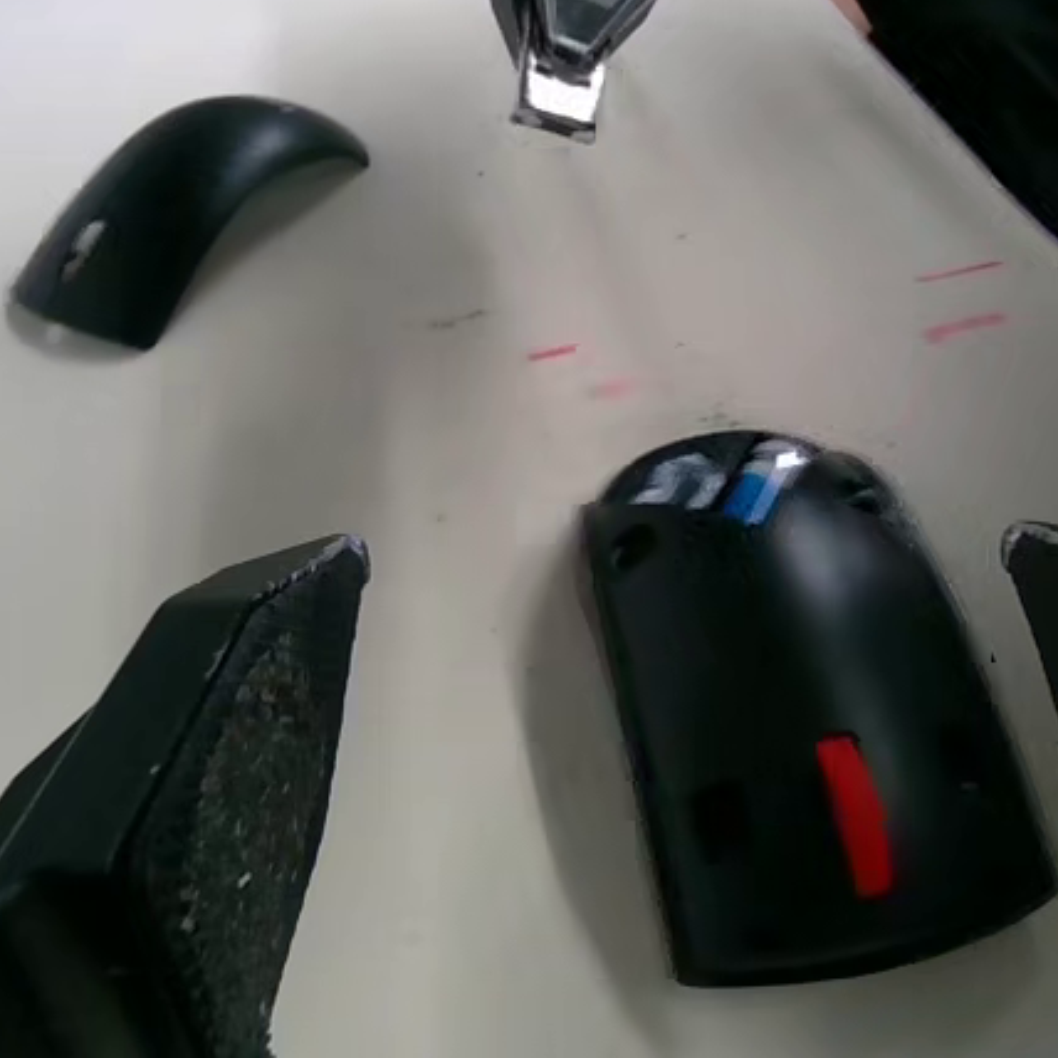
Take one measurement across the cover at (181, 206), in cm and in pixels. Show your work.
Actual span: about 9.6 cm
Edge pixels: (47, 320), (302, 106)
Span in the image = sqrt((302 - 47)^2 + (320 - 106)^2) = 333 px
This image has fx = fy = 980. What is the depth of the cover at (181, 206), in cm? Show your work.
Depth = focal length * actual span / span in the image = 980 * 9.6 / 333 = 28.3 cm
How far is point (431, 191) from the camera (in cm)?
30.2
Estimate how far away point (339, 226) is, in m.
0.295
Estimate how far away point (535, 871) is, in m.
0.158
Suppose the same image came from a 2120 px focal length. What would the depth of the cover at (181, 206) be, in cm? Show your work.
Depth = focal length * actual span / span in the image = 2120 * 9.6 / 333 = 61.1 cm
